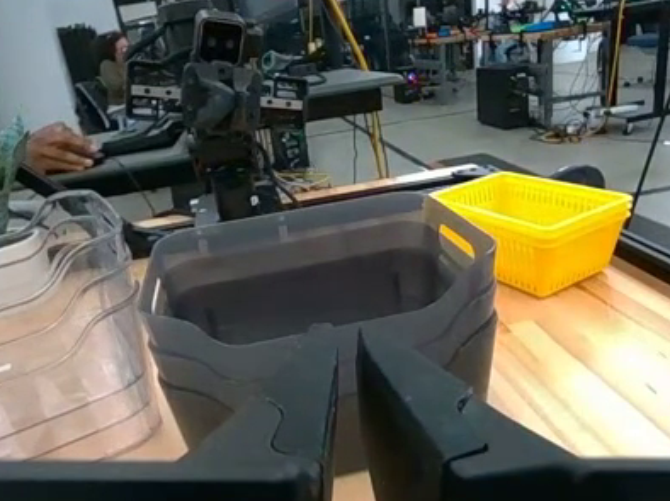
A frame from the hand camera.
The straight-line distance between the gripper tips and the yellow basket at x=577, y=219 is 407 millimeters.
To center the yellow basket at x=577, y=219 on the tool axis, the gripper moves 217 millimeters right and 79 millimeters down.
